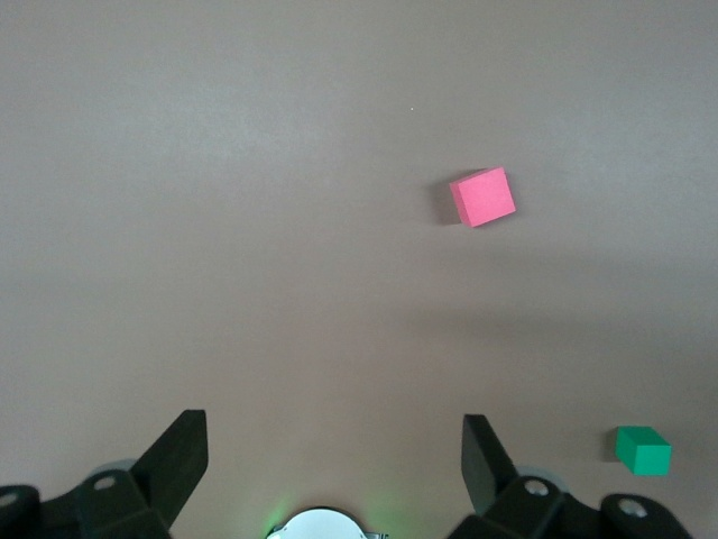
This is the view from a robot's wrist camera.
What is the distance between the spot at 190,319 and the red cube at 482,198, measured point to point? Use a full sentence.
The actual distance between the spot at 190,319 and the red cube at 482,198 is close to 455 mm.

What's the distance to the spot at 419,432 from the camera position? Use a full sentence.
Looking through the camera, the spot at 419,432 is about 684 mm away.

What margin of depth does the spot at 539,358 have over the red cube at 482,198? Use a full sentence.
Along the optical axis, the spot at 539,358 lies beyond the red cube at 482,198 by 107 mm.

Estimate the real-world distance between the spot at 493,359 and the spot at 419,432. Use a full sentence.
As the crow flies, the spot at 493,359 to the spot at 419,432 is 164 mm.

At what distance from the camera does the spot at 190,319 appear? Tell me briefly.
The depth at the spot at 190,319 is 653 mm.

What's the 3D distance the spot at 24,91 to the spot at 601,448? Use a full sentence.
Going straight from the spot at 24,91 to the spot at 601,448 covers 997 mm.

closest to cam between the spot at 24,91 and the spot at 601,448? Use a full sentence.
Comparing how far the spot at 24,91 and the spot at 601,448 are from the camera, the nearer is the spot at 24,91.

